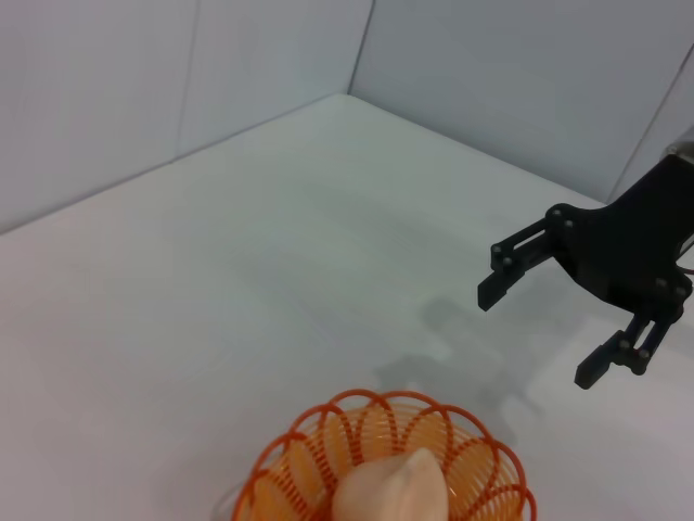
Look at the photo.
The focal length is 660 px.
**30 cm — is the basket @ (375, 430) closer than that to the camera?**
No

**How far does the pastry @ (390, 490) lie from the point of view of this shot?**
37.3 cm

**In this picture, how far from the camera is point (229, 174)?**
68.2 cm

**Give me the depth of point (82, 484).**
37.8 cm

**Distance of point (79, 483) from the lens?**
37.8 cm

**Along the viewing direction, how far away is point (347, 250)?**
61.9 cm

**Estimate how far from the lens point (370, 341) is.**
52.5 cm

